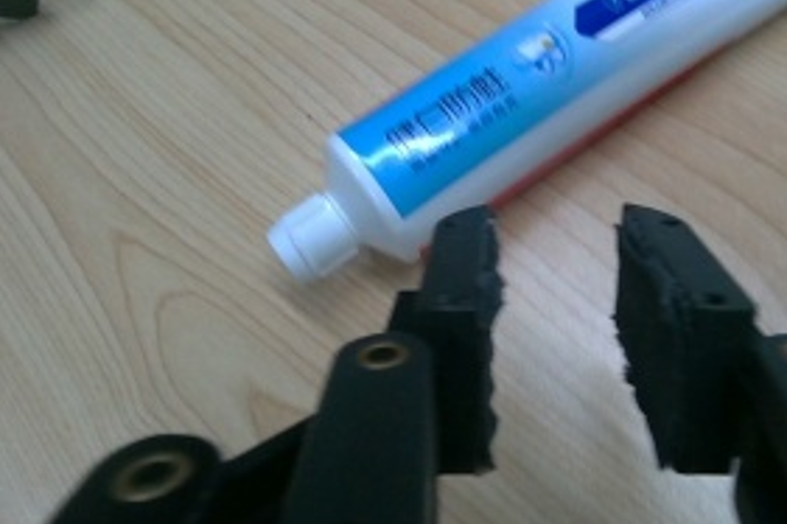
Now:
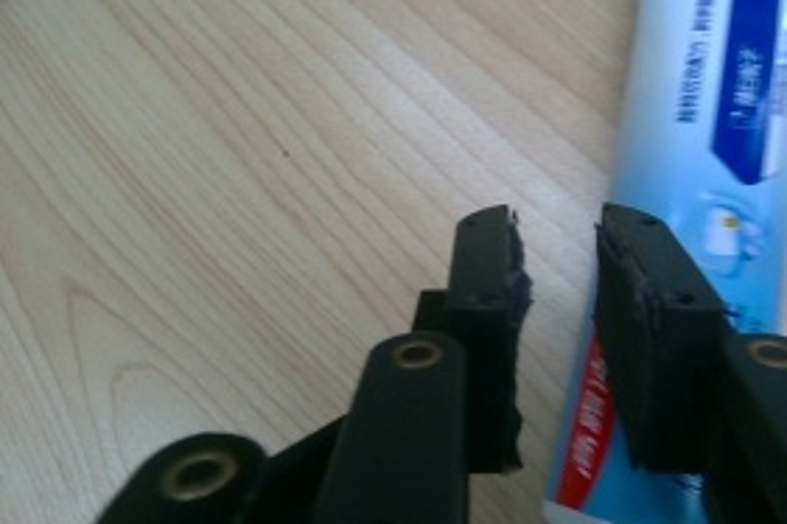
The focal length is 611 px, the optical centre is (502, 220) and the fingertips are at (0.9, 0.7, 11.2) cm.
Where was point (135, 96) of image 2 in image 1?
[176, 85]
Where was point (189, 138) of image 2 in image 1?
[223, 113]
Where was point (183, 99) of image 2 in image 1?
[218, 84]
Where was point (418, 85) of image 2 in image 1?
[421, 57]
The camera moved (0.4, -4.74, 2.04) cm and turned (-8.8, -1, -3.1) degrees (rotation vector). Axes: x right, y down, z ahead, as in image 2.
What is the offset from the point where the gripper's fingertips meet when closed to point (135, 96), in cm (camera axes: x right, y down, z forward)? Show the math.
Same point in image 1: (176, 85)
Lens distortion: small
Corrected for the turn = (176, 85) rotated by (8.8, 1, 3.1) degrees = (184, -34)
Parallax in y = -34 − 96 = -130 px
Pixels from centre = -34 − 220 = -254 px
Depth = (focal length × move down − pixels from centre × move ahead) / parallax = (611 × (-4.74) − (-254) × 2.04) / (-130) = (-2896.14 − (-518.16)) / (-130) = -2377.98 / (-130) = 18.3 cm
Right of the camera = (x − centre x) × depth / focal length = (135 − 502) × 18.3 / 611 = -11.0 cm
Down from the camera = (y − centre y) × depth / focal length = (96 − 220) × 18.3 / 611 = -3.7 cm
From the fingertips = (right, down, depth) − fingertips = (-11.0, -3.7, 18.3) − (0.9, 0.7, 11.2) = (-11.9, -4.4, 7.1) cm
Between the fingers? no
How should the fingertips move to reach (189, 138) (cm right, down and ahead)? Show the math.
Same point in image 1: (223, 113)
Lens distortion: small
Corrected for the turn = (223, 113) rotated by (8.8, 1, 3.1) degrees = (233, -1)
Parallax in y = -1 − 138 = -139 px
Pixels from centre = -1 − 220 = -221 px
Depth = (focal length × move down − pixels from centre × move ahead) / parallax = (611 × (-4.74) − (-221) × 2.04) / (-139) = (-2896.14 − (-450.84)) / (-139) = -2445.3 / (-139) = 17.6 cm
Right of the camera = (x − centre x) × depth / focal length = (189 − 502) × 17.6 / 611 = -9.0 cm
Down from the camera = (y − centre y) × depth / focal length = (138 − 220) × 17.6 / 611 = -2.4 cm
From the fingertips = (right, down, depth) − fingertips = (-9.0, -2.4, 17.6) − (0.9, 0.7, 11.2) = (-9.9, -3.1, 6.4) cm
Between the fingers? no
